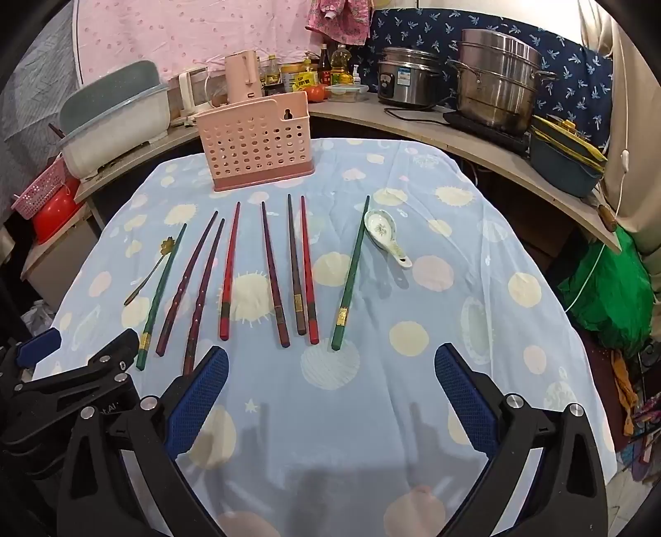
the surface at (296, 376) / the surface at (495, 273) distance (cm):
23.8
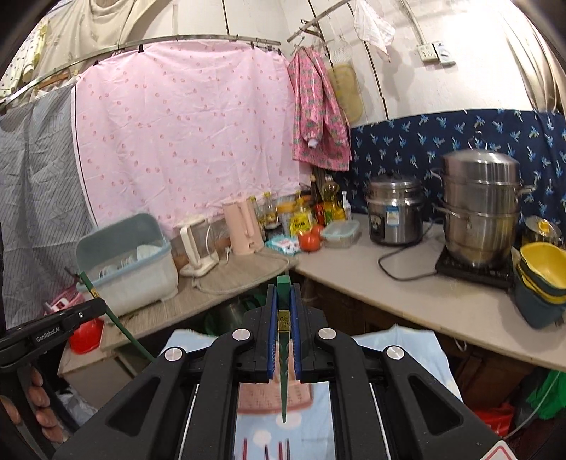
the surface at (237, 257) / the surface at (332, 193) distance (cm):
55.7
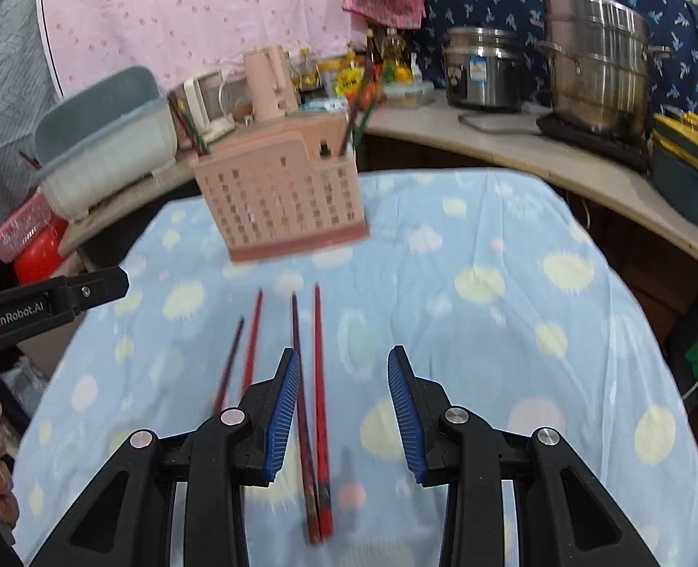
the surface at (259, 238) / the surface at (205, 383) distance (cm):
19.2
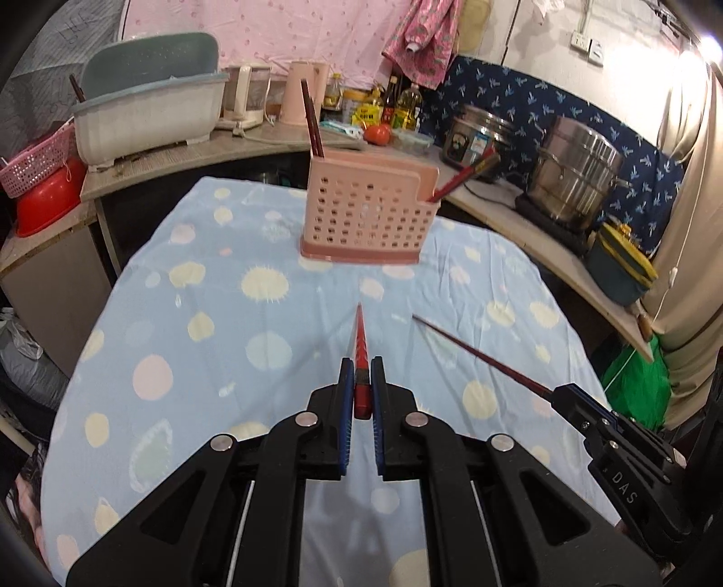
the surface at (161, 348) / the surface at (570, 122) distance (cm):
102.8
